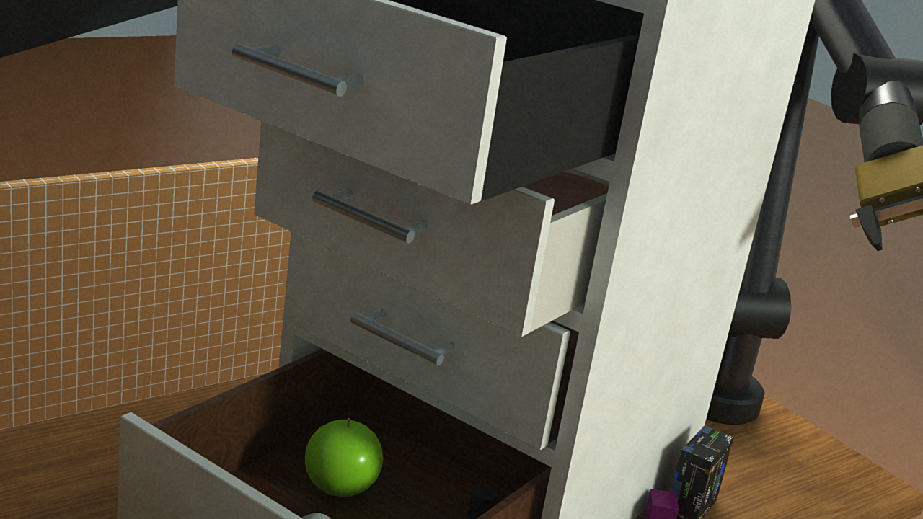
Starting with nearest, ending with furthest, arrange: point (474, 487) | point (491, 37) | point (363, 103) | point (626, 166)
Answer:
1. point (491, 37)
2. point (363, 103)
3. point (626, 166)
4. point (474, 487)

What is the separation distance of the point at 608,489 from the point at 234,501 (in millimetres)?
377

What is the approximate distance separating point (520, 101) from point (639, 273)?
0.871 feet

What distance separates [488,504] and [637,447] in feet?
0.519

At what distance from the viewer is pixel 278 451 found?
124.2 centimetres

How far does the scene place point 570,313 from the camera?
1019 millimetres

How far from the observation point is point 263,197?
109.0cm

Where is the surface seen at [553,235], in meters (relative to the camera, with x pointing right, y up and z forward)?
(0.072, 0.019, 0.939)

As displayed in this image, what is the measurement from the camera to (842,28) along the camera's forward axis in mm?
1313

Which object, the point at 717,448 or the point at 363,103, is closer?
the point at 363,103

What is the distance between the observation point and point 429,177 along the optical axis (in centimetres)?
83.4

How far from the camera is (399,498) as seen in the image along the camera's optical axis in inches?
47.12

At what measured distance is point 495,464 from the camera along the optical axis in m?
1.240

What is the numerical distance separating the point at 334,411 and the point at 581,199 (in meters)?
0.362

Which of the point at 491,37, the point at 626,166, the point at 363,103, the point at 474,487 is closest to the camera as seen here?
the point at 491,37

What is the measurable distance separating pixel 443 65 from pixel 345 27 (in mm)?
89

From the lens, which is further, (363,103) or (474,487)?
(474,487)

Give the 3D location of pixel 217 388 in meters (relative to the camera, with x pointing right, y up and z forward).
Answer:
(-0.282, -0.150, 1.377)

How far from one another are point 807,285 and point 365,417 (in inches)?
118.04

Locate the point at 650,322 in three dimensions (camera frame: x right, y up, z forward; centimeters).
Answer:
(17.3, -5.8, 109.5)

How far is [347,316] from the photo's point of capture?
1.164m

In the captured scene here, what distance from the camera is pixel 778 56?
1.123m
